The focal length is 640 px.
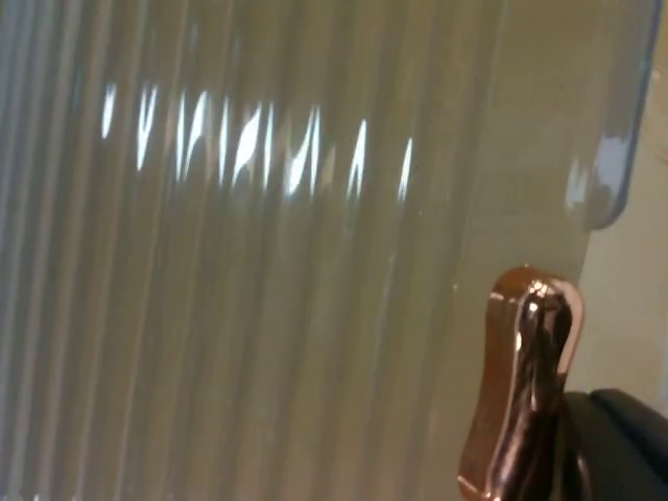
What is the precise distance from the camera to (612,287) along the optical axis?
29.3 cm

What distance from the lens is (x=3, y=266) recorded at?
16.53 inches

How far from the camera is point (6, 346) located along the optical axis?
1.415 feet

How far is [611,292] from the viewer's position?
0.29 meters

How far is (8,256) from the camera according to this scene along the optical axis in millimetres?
419

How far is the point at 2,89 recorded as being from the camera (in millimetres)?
394

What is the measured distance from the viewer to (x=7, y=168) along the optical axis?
40.8cm
